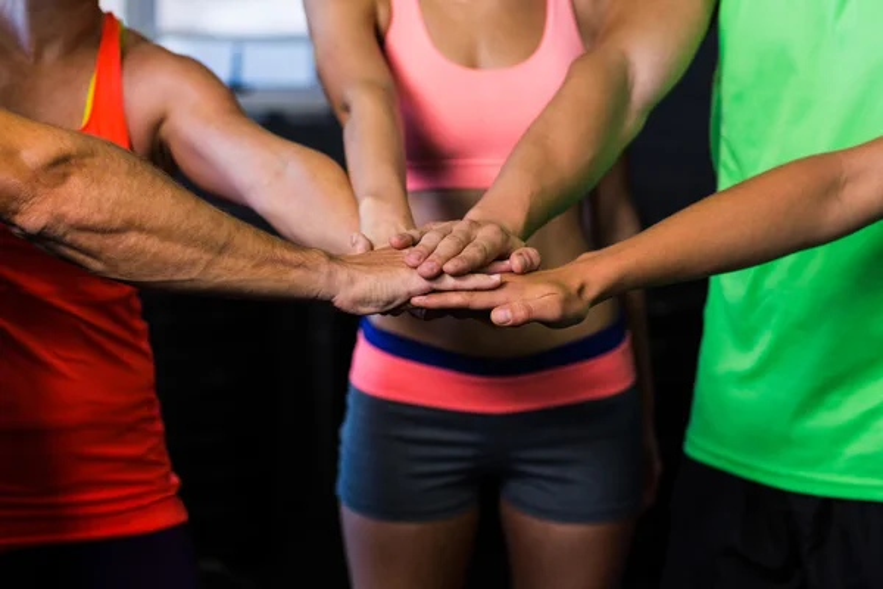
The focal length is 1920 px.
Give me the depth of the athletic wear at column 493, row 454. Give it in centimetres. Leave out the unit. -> 230.4
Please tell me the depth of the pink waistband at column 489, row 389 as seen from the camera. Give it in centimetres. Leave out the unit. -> 228.8
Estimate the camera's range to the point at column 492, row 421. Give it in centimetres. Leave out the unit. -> 229.5
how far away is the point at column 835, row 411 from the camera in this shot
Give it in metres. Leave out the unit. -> 2.114
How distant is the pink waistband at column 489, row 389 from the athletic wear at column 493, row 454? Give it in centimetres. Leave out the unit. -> 8.1
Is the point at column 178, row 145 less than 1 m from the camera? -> no
